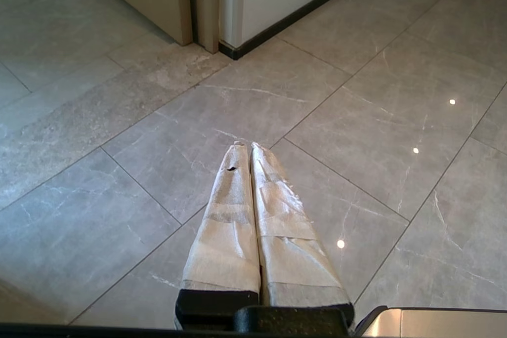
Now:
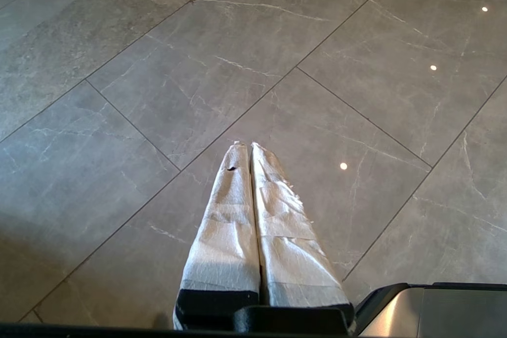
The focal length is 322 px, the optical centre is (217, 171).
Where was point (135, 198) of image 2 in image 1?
[139, 249]
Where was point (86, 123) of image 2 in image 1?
[98, 183]
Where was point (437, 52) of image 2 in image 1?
[402, 126]
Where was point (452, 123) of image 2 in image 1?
[422, 183]
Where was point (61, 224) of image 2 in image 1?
[67, 273]
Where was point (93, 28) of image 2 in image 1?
[110, 106]
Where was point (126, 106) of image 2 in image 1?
[135, 169]
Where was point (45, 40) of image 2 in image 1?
[68, 115]
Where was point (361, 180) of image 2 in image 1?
[347, 233]
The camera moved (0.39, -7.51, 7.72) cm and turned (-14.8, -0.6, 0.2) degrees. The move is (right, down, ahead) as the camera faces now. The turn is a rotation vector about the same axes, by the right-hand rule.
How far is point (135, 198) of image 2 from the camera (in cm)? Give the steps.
Match in image 1: (139, 249)
Lens distortion: small
With the camera's turn undone = (139, 249) rotated by (14.8, 0.6, -0.2) degrees = (145, 165)
Shift in y = 165 - 198 = -33 px
Pixels from centre = 165 - 171 = -6 px
Depth = (focal length * move down - pixels from centre * move ahead) / shift = (322 * (-7.51) - (-6) * 7.72) / (-33) = (-2418.22 - (-46.32)) / (-33) = -2371.9 / (-33) = 71.9 cm
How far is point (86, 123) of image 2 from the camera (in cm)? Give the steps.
Match in image 1: (98, 183)
Lens distortion: small
With the camera's turn undone = (98, 183) rotated by (14.8, 0.6, -0.2) degrees = (99, 99)
Shift in y = 99 - 123 = -24 px
Pixels from centre = 99 - 171 = -72 px
Depth = (focal length * move down - pixels from centre * move ahead) / shift = (322 * (-7.51) - (-72) * 7.72) / (-24) = (-2418.22 - (-555.84)) / (-24) = -1862.38 / (-24) = 77.6 cm
